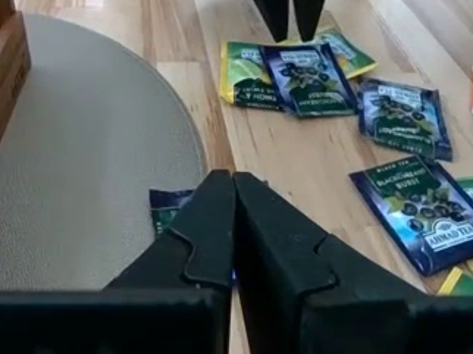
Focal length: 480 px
- Do you agree or disagree: the gripper isn't to the left of the dark blue blackcurrant tea sachet at column 312, row 87 in the wrist camera image.
- disagree
- Someone who gets it right says the dark blue blackcurrant tea sachet at column 312, row 87 is on which side of the gripper in the camera view, right or left?
- right
